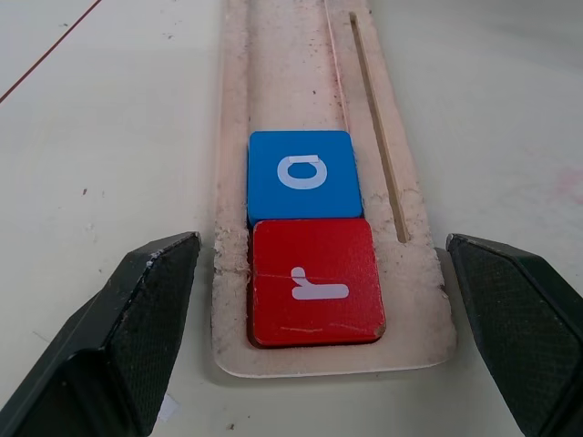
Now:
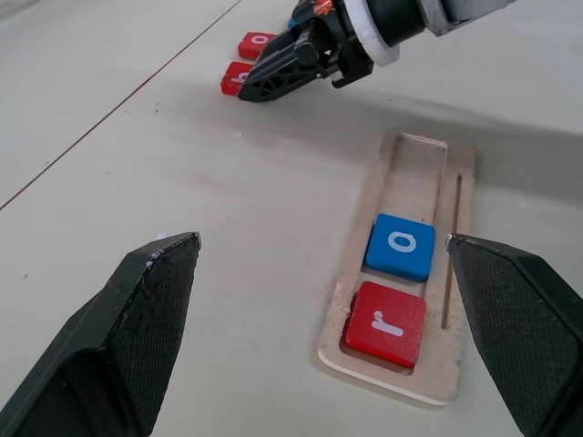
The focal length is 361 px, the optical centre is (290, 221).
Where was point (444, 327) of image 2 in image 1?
moved
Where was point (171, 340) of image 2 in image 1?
on the gripper
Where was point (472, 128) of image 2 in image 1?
out of view
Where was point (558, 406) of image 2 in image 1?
on the gripper
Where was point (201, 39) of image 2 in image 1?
out of view
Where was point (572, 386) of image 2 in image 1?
on the gripper
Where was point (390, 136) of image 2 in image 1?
out of view
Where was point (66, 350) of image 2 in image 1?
on the gripper
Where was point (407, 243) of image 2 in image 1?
moved
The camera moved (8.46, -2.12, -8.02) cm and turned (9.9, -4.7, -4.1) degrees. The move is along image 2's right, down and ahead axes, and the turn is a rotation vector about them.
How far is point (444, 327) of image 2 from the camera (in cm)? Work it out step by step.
Same point in image 1: it moved, so can't triangulate
Depth ~ 16.2 cm
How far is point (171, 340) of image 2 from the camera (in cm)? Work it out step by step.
Same point in image 1: it moves with the camera, so can't triangulate
Depth ~ 7.9 cm
